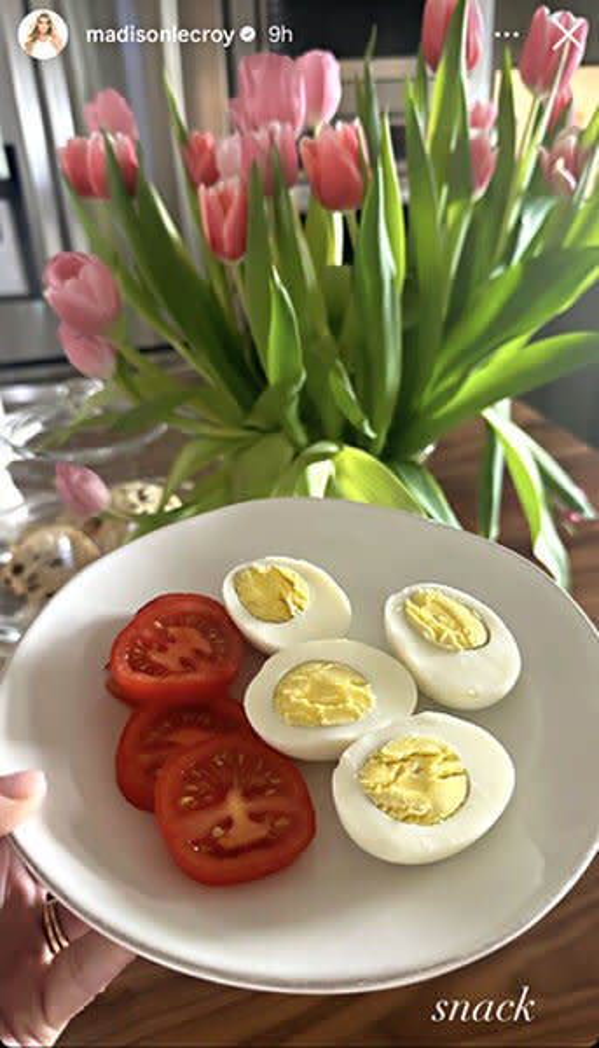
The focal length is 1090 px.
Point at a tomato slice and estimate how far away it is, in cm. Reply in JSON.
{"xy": [233, 811], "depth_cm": 34.1}
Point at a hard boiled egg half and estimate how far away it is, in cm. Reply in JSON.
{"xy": [421, 788], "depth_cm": 34.7}
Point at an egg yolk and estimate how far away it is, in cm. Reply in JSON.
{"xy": [416, 781], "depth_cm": 34.9}
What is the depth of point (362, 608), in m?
0.422
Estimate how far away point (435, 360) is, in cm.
50.3
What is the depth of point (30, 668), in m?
0.366
